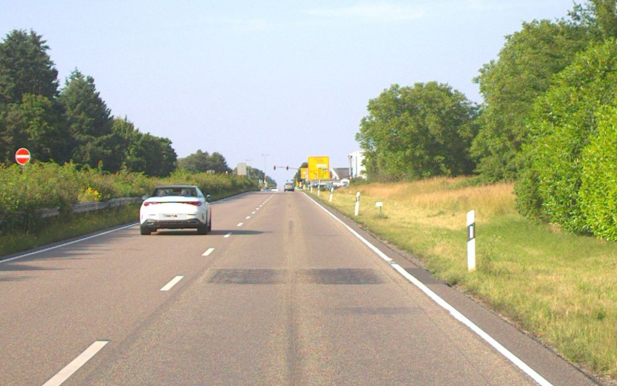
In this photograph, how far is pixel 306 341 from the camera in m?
17.5

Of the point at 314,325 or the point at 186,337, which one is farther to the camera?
the point at 314,325

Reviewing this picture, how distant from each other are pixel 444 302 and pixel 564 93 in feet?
77.0

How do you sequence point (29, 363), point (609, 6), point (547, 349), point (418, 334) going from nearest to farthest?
point (29, 363) → point (547, 349) → point (418, 334) → point (609, 6)

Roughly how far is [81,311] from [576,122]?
26.0 m

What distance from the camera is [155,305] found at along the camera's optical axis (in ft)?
72.5

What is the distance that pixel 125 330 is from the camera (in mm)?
18363

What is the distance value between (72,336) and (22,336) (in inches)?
19.1

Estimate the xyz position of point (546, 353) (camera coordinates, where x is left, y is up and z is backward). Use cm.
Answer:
(-213, -142, -1638)

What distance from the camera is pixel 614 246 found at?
38.6 meters

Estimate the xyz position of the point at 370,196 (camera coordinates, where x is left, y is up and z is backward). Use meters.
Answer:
(-2.68, -0.16, -79.61)

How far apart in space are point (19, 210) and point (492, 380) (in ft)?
86.3

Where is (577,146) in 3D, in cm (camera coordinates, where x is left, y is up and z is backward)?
(-644, 111, -4391)

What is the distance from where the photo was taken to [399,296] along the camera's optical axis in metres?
24.1

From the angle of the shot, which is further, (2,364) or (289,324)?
(289,324)

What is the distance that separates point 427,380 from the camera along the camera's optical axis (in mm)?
14135

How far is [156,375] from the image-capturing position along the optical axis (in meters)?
14.4

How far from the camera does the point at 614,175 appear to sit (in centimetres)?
4051

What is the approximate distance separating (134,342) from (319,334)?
202cm

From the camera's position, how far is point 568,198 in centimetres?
4503

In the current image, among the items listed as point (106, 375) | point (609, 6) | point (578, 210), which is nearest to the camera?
point (106, 375)

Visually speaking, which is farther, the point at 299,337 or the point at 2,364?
the point at 299,337

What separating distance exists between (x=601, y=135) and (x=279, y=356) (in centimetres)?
2792
